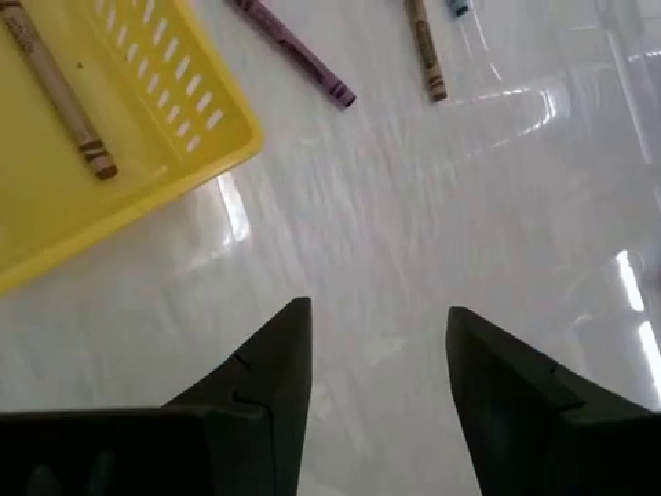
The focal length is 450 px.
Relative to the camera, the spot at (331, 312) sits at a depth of 23 cm.
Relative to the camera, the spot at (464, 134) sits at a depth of 29 cm.
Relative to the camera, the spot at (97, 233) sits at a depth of 13 cm.
